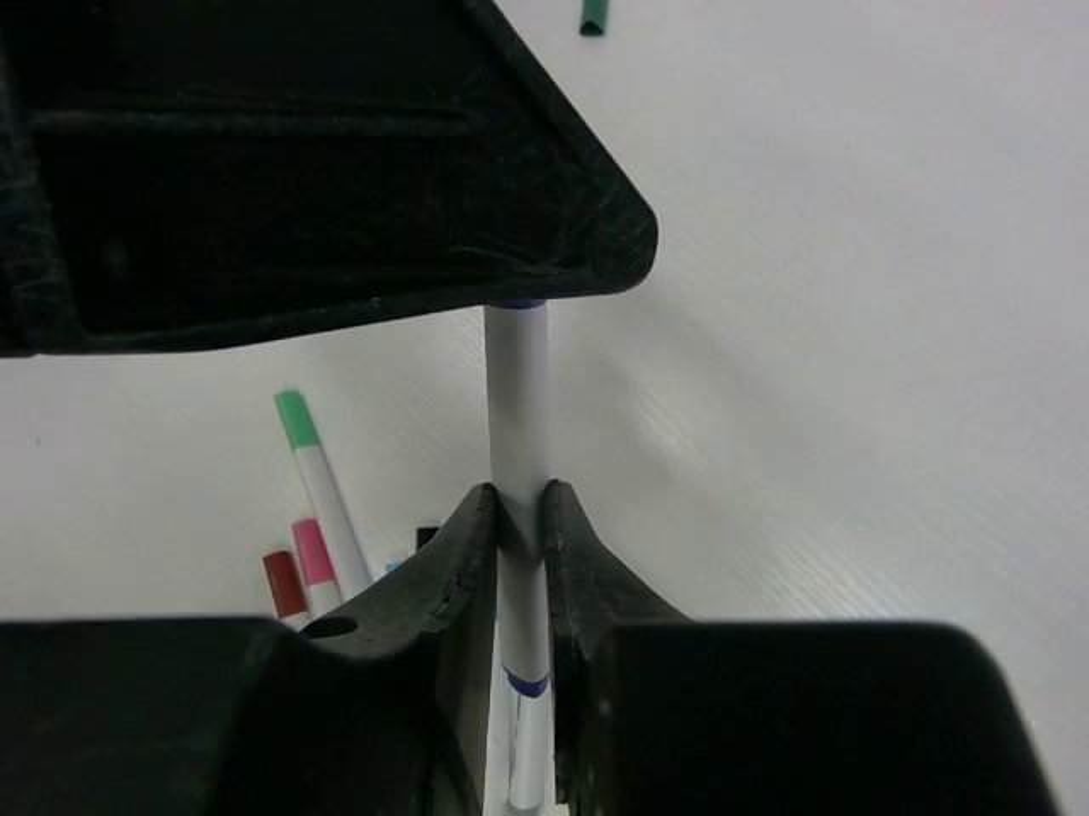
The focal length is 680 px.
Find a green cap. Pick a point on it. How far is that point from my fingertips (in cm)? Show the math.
Where the fingertips would meet: at (524, 500), depth ≈ 14.9 cm
Green cap: at (293, 408), depth ≈ 32.2 cm
Forward = object depth - fingertip depth = 32.2 - 14.9 = 17.3 cm
Right of the fingertips ≈ -11.7 cm
Down from the fingertips ≈ -2.1 cm
Straight-line distance = √(forward² + right² + down²) = √(17.3² + (-11.7)² + (-2.1)²) = 21.0 cm
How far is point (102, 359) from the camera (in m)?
0.351
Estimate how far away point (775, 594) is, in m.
0.273
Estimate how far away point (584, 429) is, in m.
0.299
